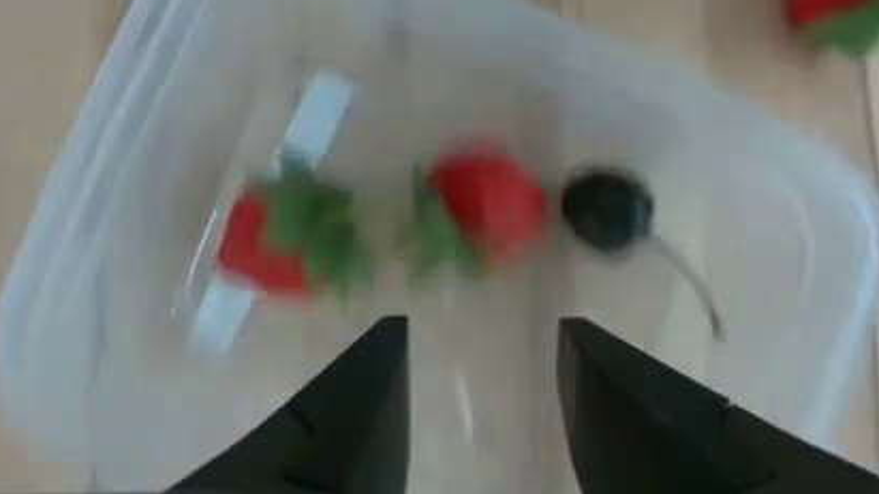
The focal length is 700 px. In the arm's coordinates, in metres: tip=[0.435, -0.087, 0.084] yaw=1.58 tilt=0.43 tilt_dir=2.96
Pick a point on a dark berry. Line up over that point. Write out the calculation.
Dark berry: at (610, 210)
Where the gripper would land: (445, 314)
Gap right in the image ≈ 0.041 m
Gap up in the image ≈ 0.029 m
Image right, in the arm's axes = (cos(yaw), sin(yaw)) = (cos(1.58), sin(1.58)) = (-0.009, 1.000)
Image up, in the arm's axes = (-sin(yaw), cos(yaw)) = (-1.000, -0.009)
Move = gap right × image right + gap up × image up = 0.041 × (-0.009, 1.000) + 0.029 × (-1.000, -0.009) = (-0.029, 0.041) m
Goal = tip + move = (0.435, -0.087) + (-0.029, 0.041) = (0.406, -0.046) m
Distance to move = √((-0.029)² + 0.041²) = 0.050 m
Lined up before the move (within 0.02 m)? 0.050 ≥ 0.02, so no
